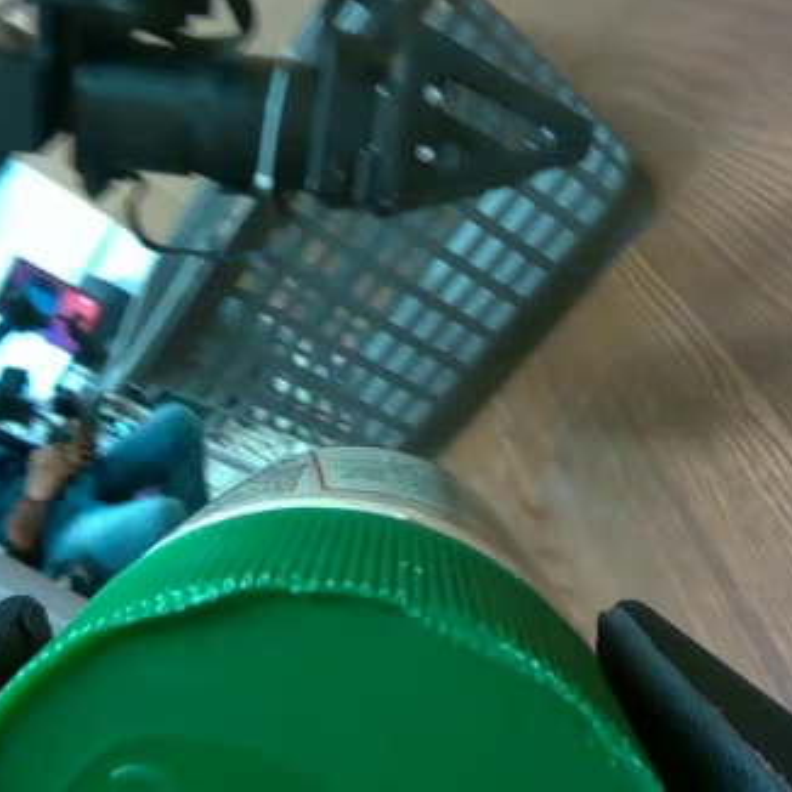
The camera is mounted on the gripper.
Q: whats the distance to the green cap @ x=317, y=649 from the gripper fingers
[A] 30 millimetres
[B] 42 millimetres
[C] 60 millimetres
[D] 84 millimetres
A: [A] 30 millimetres
